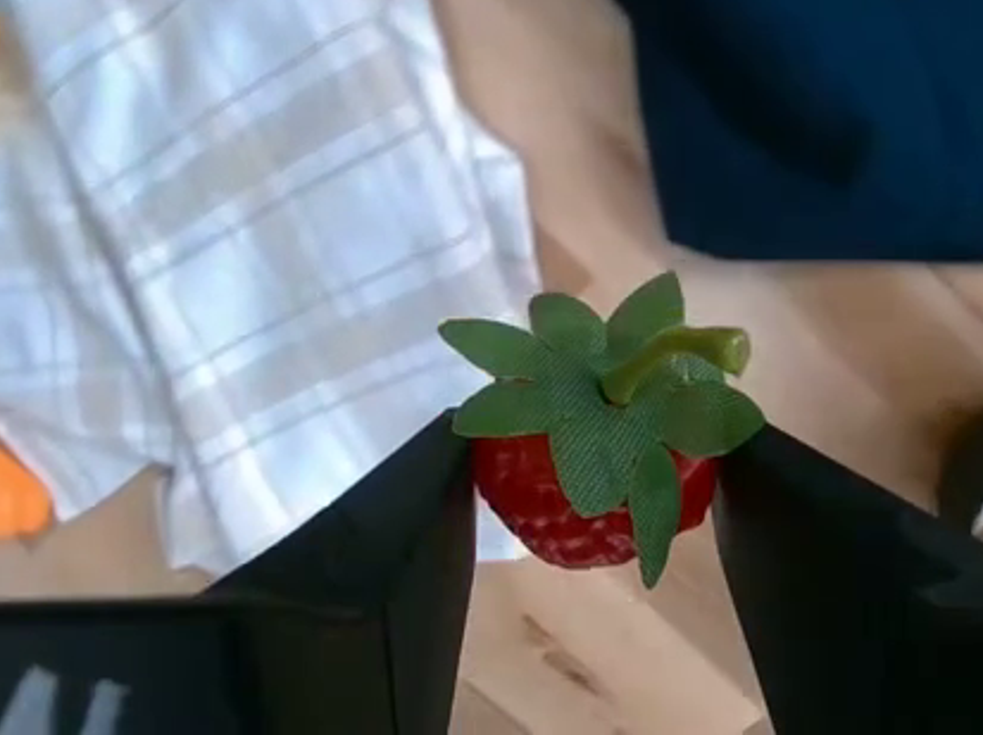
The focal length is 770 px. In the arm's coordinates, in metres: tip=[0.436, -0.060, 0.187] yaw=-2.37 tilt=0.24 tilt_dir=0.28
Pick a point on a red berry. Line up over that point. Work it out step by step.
Red berry: pixel (572, 503)
Going straight down, the gripper lands at: (604, 437)
Offset right in the image ≈ -0.001 m
Offset up in the image ≈ 0.001 m
Image right, in the arm's axes = (cos(yaw), sin(yaw)) = (cos(-2.37), sin(-2.37)) = (-0.717, -0.697)
Image up, in the arm's axes = (-sin(yaw), cos(yaw)) = (0.697, -0.717)
Move = offset right × image right + offset up × image up = -0.001 × (-0.717, -0.697) + 0.001 × (0.697, -0.717) = (0.001, 0.000) m
New position = tip + move = (0.436, -0.060) + (0.001, 0.000) = (0.437, -0.060) m
Distance to move = √(0.001² + 0.000²) = 0.001 m
Lined up before the move (within 0.02 m)? 0.001 < 0.02, so yes
